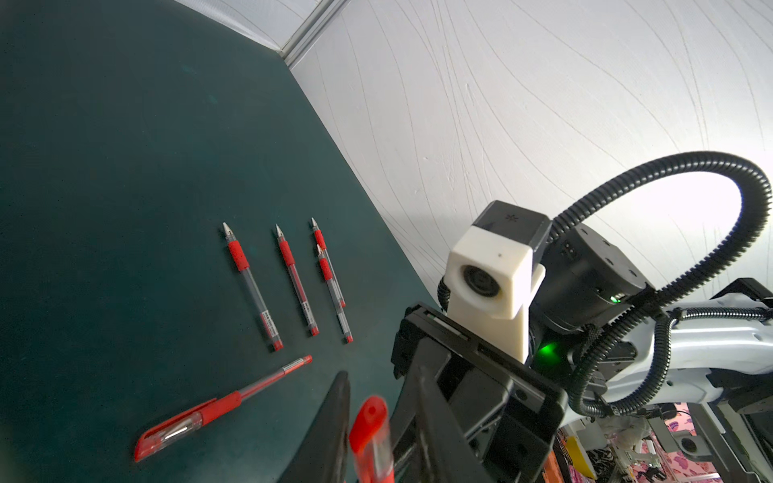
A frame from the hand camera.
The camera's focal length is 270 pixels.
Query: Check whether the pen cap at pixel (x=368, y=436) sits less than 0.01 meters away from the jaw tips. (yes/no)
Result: No.
